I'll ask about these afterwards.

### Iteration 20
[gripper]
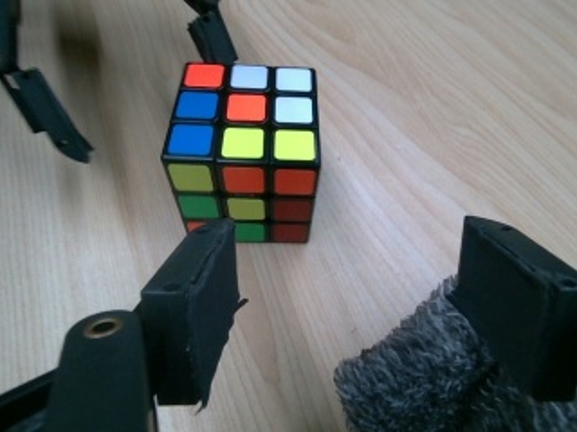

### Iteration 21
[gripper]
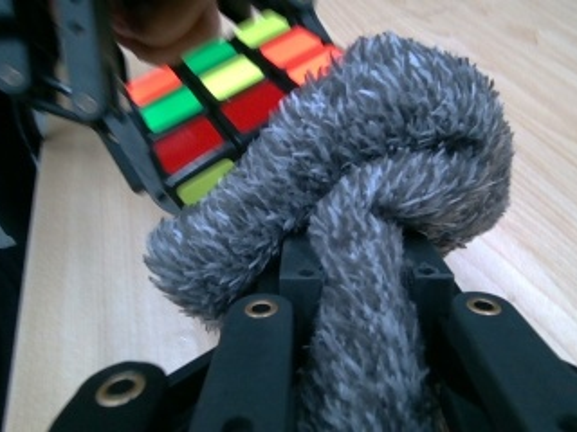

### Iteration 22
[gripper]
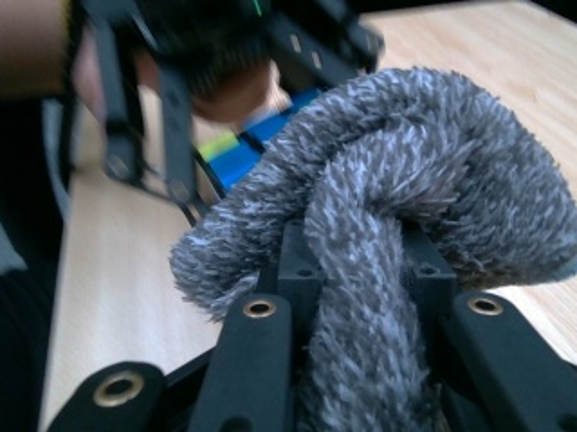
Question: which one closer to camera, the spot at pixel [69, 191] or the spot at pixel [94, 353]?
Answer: Closer: the spot at pixel [94, 353]

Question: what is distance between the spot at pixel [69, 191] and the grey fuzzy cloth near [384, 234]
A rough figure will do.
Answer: 289 mm

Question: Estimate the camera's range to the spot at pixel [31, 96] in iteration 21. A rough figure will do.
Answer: The camera is 126 mm from the spot at pixel [31, 96] in iteration 21.

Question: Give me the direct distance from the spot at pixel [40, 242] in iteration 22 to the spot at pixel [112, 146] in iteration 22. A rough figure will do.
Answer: That's roughly 417 mm.

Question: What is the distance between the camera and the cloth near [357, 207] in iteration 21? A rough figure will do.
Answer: It's 82 mm away.

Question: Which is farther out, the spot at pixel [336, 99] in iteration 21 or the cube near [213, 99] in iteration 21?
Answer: The farther one is the cube near [213, 99] in iteration 21.

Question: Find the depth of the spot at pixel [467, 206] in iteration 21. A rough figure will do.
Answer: Approximately 88 mm.

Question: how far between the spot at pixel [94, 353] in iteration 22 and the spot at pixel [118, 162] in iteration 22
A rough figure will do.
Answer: Around 123 mm, point to point.

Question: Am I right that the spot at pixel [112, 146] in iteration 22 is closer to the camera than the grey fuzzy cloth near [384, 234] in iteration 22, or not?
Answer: no

